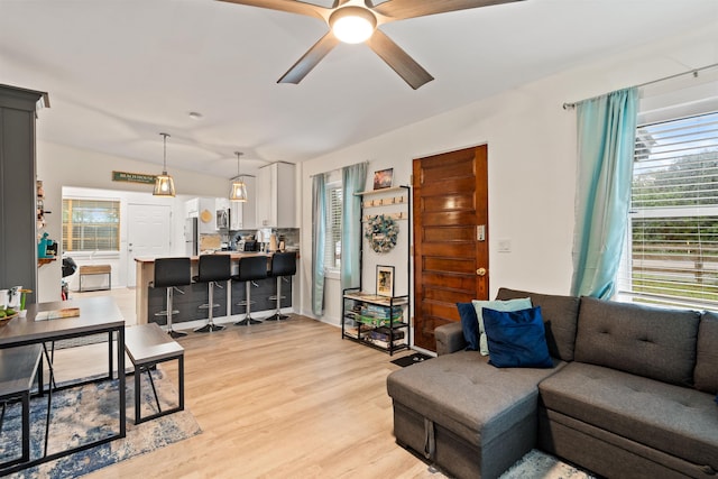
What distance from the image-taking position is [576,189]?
103 inches

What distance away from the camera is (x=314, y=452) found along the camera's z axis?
2.10m

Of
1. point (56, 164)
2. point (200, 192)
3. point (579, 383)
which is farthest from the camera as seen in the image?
point (200, 192)

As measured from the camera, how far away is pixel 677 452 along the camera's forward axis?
1.51 metres

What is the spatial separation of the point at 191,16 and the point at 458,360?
9.38ft

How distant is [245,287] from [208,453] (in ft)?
11.4

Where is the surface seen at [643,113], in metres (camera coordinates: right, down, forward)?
(1.97, -0.87, 2.38)

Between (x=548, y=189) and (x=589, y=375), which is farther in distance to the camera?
(x=548, y=189)

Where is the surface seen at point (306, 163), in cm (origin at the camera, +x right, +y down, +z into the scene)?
(-87, -127, 573)

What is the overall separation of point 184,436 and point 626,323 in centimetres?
291

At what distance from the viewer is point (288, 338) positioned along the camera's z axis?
4.44 m

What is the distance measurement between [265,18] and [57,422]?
308 cm

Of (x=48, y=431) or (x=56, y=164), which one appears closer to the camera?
(x=48, y=431)

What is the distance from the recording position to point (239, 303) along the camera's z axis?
17.4ft

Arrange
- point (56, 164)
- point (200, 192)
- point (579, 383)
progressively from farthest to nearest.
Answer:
point (200, 192), point (56, 164), point (579, 383)

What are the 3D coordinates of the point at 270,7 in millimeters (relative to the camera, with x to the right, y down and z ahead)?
(-389, -1026, 1521)

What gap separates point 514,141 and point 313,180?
3.18m

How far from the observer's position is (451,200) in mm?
3506

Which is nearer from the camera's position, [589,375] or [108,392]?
[589,375]

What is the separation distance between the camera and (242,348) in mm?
4027

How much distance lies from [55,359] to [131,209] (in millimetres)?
5985

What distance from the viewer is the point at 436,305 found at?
3.66 m

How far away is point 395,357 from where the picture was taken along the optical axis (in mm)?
3717
